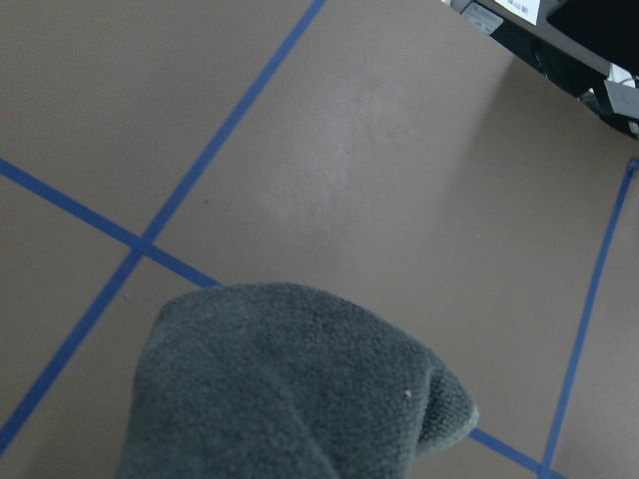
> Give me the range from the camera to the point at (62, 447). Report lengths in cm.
30.4 centimetres
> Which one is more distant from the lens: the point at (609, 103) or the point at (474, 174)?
the point at (609, 103)
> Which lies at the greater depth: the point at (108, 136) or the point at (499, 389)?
the point at (499, 389)
